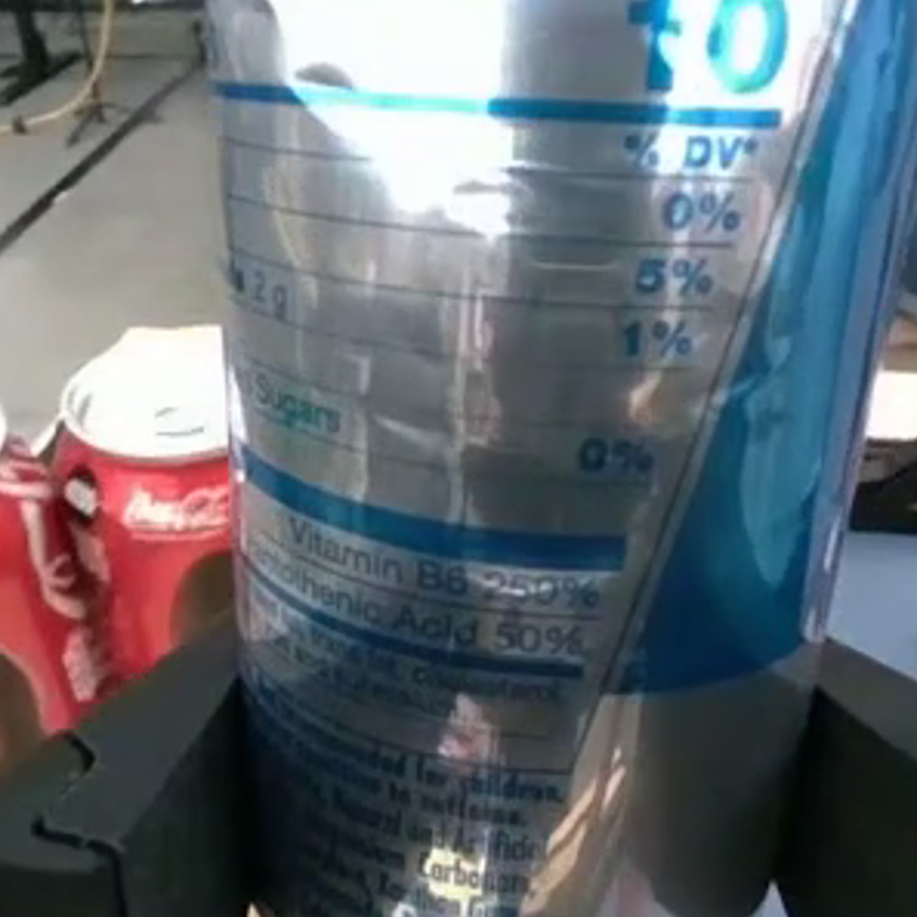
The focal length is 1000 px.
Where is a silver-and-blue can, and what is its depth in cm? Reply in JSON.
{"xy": [575, 112], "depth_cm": 5.8}
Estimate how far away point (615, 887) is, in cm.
7.7
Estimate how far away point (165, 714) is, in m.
0.078
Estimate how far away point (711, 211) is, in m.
0.060
